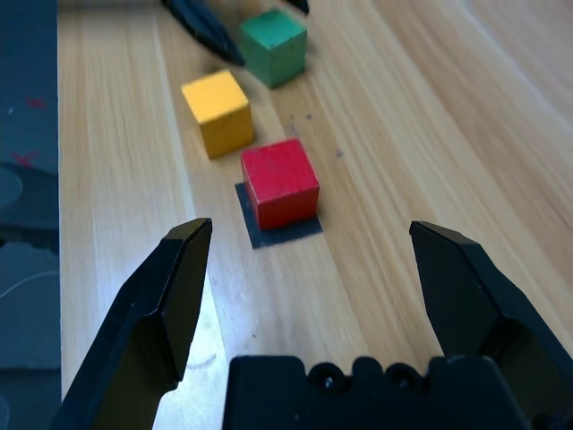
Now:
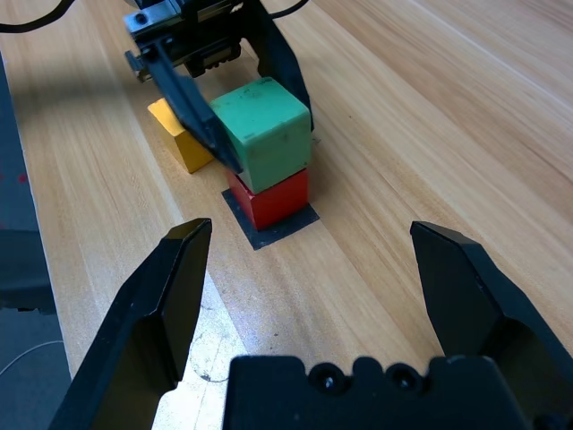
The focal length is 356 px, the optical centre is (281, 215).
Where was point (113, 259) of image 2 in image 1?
[120, 227]
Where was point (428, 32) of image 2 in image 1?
[480, 62]
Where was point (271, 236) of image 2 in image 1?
[272, 238]
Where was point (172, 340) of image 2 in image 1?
on the gripper
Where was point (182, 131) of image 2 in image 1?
[207, 119]
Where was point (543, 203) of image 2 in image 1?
[549, 267]
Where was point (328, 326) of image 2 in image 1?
[304, 339]
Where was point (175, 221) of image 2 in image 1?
[185, 204]
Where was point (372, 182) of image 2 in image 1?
[382, 206]
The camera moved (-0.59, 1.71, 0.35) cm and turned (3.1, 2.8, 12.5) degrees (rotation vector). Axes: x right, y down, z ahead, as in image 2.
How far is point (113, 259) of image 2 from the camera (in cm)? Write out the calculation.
Match in image 1: (120, 227)
Lens distortion: small
Corrected for the turn = (120, 227) rotated by (-3.1, -2.8, -12.5) degrees = (106, 284)
Shift in y = 284 - 259 = 25 px
Pixels from centre = 284 - 215 = 69 px
Depth = (focal length × move down - pixels from centre × move ahead) / shift = (356 × 1.71 - 69 × 0.35) / 25 = (608.76 - 24.15) / 25 = 584.61 / 25 = 23.4 cm
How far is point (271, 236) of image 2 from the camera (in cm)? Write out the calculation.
Match in image 1: (272, 238)
Lens distortion: small
Corrected for the turn = (272, 238) rotated by (-3.1, -2.8, -12.5) degrees = (262, 261)
Shift in y = 261 - 236 = 25 px
Pixels from centre = 261 - 215 = 46 px
Depth = (focal length × move down - pixels from centre × move ahead) / shift = (356 × 1.71 - 46 × 0.35) / 25 = (608.76 - 16.1) / 25 = 592.66 / 25 = 23.7 cm
